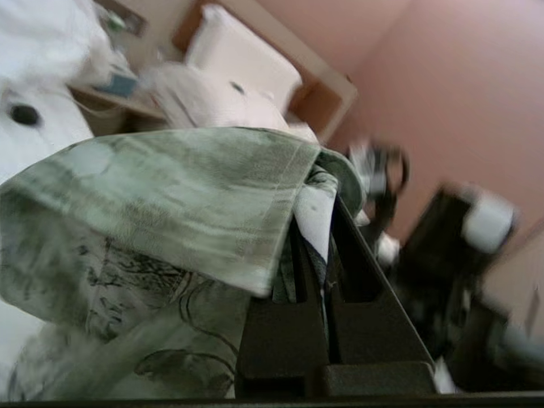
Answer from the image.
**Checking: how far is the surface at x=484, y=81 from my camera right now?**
Roughly 2.29 meters

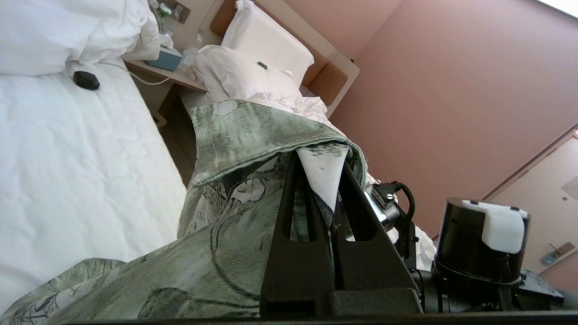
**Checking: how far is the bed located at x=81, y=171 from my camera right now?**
Roughly 0.54 meters

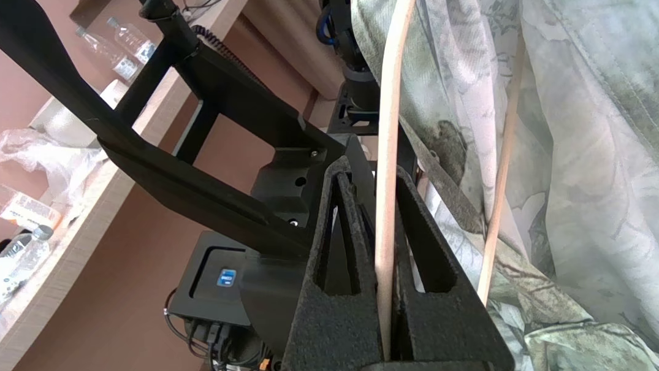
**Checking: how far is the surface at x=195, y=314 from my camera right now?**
Roughly 0.50 meters

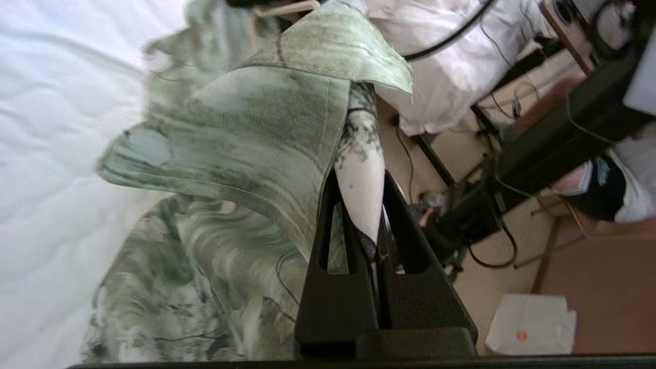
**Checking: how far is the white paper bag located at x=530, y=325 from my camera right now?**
Roughly 1.45 meters

